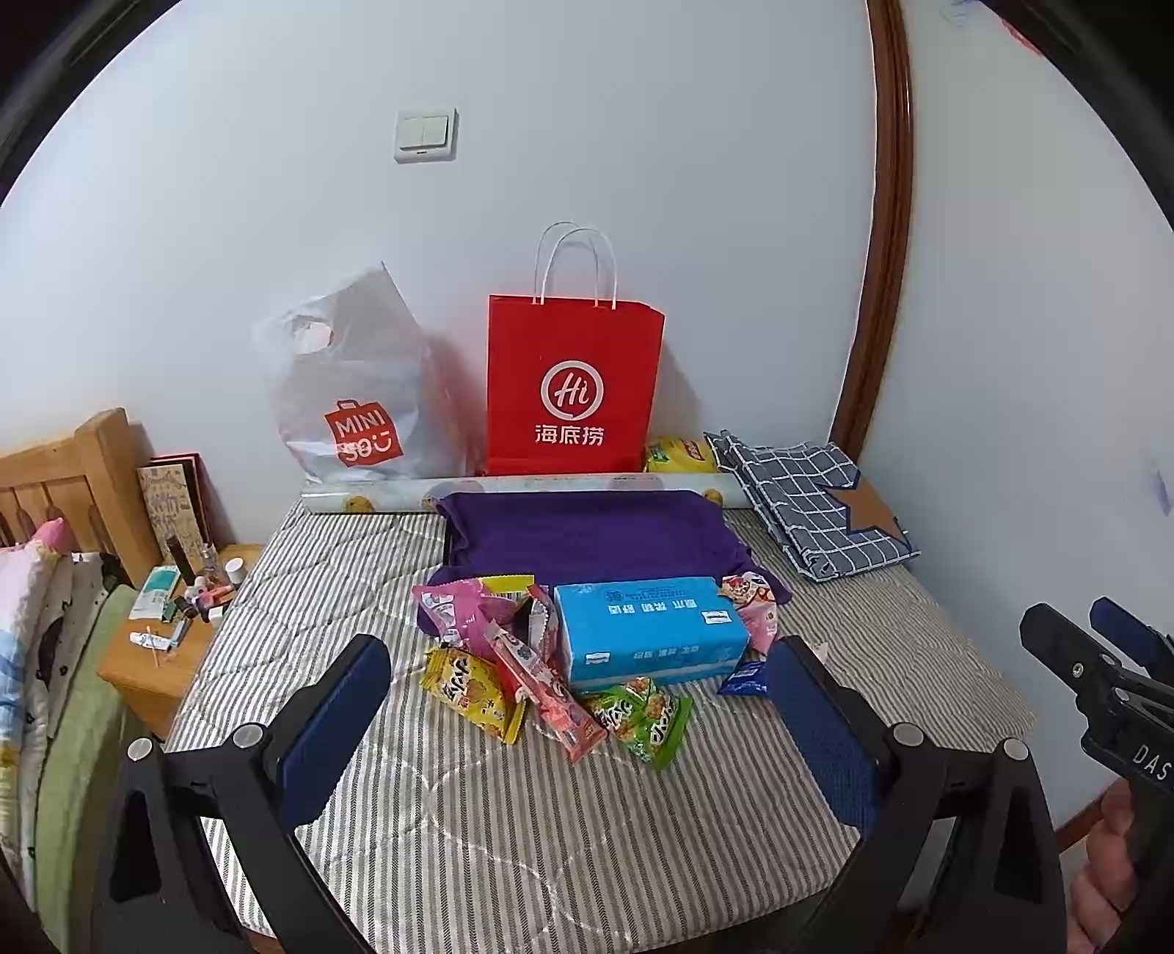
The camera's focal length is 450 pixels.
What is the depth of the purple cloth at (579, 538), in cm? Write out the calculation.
True size: about 34.8 cm
Endpoints: (450, 531), (748, 548)
Size in pixels = sqrt((748 - 450)^2 + (548 - 531)^2) = 298 px
Distance = focal length * true size / size in pixels = 450 * 34.8 / 298 = 52.6 cm
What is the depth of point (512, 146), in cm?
48.0
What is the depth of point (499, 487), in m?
0.577
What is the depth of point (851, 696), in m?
0.074
